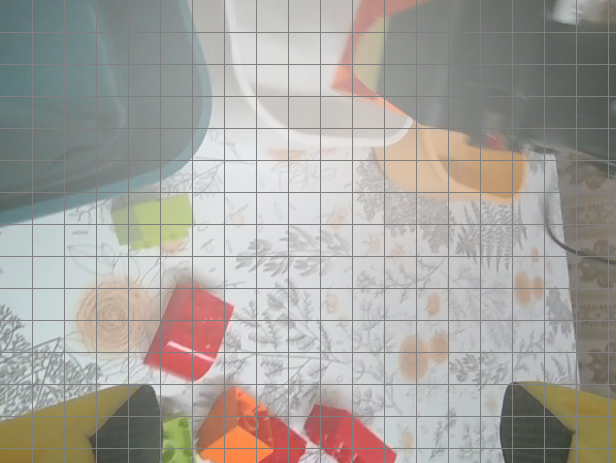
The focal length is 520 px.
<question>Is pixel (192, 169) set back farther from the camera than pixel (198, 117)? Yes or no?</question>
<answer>yes</answer>
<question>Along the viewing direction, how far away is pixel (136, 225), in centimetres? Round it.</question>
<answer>27</answer>
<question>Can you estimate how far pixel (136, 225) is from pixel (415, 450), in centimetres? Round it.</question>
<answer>31</answer>
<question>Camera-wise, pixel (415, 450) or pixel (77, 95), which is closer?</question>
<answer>pixel (77, 95)</answer>
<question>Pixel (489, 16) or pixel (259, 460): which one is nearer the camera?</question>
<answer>pixel (489, 16)</answer>
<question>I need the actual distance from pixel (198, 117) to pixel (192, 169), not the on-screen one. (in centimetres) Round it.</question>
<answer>7</answer>
